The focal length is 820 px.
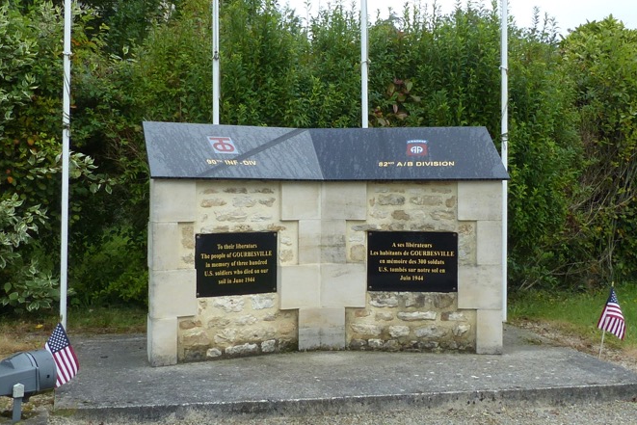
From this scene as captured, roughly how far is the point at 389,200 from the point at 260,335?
1.74 metres

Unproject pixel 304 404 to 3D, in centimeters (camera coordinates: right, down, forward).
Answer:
(-10, 140, 604)

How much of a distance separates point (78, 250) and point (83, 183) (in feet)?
3.37

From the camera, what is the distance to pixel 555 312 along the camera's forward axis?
405 inches

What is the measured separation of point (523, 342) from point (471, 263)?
1298mm

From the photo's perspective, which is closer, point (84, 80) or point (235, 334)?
point (235, 334)

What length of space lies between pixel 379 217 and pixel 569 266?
17.0ft

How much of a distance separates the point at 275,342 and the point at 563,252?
5.64m

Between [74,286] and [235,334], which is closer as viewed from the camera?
[235,334]

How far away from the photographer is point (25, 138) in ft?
31.6

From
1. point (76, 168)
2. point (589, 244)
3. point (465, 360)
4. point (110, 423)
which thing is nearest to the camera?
point (110, 423)

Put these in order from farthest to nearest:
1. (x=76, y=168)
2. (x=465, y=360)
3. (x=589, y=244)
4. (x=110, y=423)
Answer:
(x=589, y=244) > (x=76, y=168) > (x=465, y=360) > (x=110, y=423)

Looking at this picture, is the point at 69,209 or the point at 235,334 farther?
the point at 69,209

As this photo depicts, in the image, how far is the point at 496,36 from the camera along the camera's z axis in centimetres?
1007

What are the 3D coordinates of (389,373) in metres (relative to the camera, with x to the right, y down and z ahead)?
(0.60, 1.34, 6.84)

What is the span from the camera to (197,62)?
9.97 meters

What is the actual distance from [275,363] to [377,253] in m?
1.41

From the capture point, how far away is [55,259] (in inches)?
422

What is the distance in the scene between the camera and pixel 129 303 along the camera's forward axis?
1102cm

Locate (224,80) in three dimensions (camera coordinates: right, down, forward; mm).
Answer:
(-1131, -1586, 9805)

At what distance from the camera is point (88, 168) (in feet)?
32.6

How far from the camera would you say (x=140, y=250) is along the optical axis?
34.6 ft

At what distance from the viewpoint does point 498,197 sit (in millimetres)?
7516
